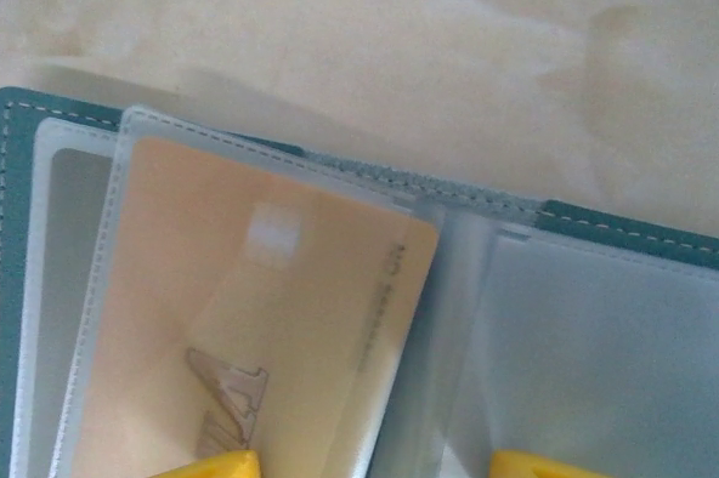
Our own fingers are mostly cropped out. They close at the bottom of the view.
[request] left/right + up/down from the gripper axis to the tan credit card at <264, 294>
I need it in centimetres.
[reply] left: 2.0 centimetres, then up: 3.6 centimetres
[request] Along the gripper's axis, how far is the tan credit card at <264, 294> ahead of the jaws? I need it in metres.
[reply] 0.007 metres
